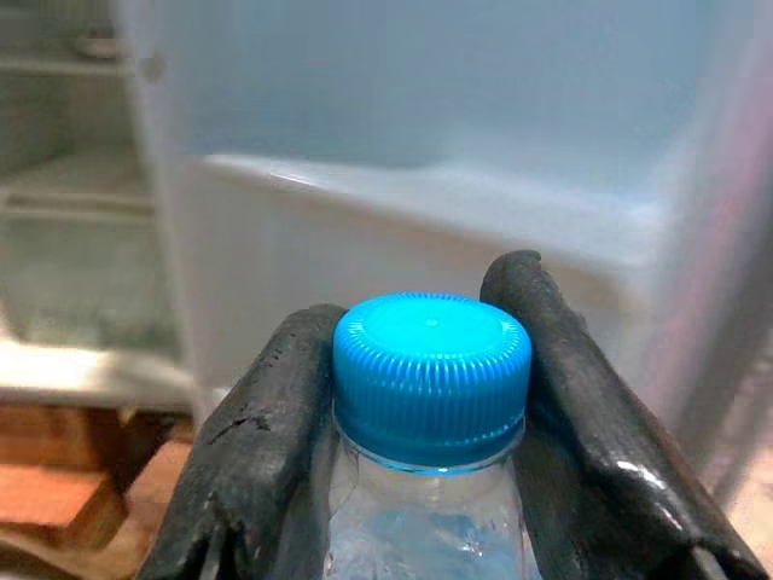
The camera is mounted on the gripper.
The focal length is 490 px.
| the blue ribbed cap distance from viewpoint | 6.4 cm |
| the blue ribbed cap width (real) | 2.8 cm |
